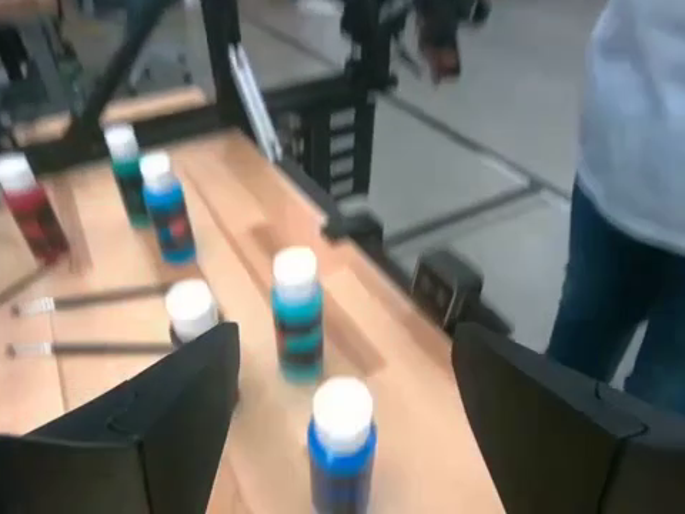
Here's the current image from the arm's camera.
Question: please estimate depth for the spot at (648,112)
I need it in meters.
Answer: Approx. 0.510 m.

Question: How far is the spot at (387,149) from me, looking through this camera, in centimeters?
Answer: Approx. 229.7 cm.

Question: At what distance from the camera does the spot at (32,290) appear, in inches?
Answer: Approx. 15.8 in.

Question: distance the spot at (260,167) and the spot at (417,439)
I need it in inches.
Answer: Approx. 15.1 in.

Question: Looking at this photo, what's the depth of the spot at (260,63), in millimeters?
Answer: Approx. 3156 mm.

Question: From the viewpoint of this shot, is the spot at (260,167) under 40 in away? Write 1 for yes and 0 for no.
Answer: 1

